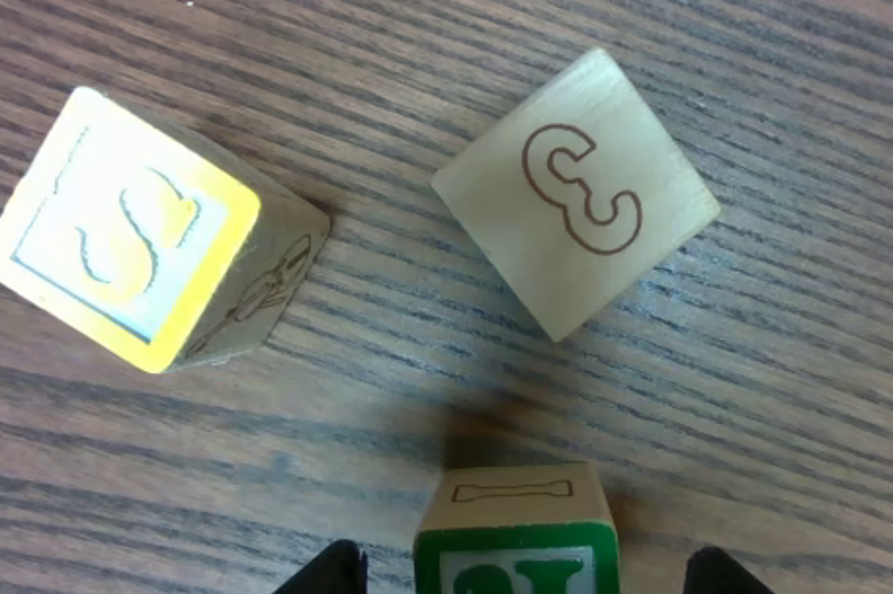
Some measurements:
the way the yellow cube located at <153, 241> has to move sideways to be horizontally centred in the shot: right.
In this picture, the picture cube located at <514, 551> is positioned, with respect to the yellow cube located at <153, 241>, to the right.
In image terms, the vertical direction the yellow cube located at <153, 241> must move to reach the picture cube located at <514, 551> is down.
